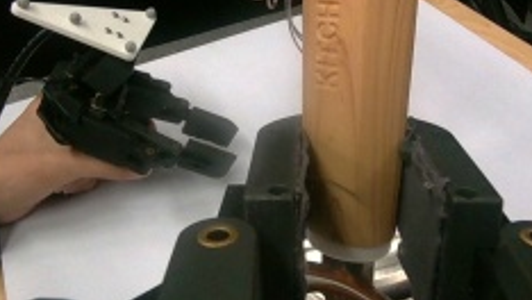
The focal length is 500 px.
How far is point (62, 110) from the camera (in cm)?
31.9
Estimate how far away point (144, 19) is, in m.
0.337
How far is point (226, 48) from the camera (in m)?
0.548
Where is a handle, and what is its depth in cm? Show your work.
Pixel: (364, 46)
Edges: (303, 60), (410, 62)
Apparent span = √((410 - 303)² + (62 - 60)²) = 107 px
Real span ≈ 2.0 cm
Depth = focal length · real span / apparent span = 500 · 2.0 / 107 = 9.3 cm
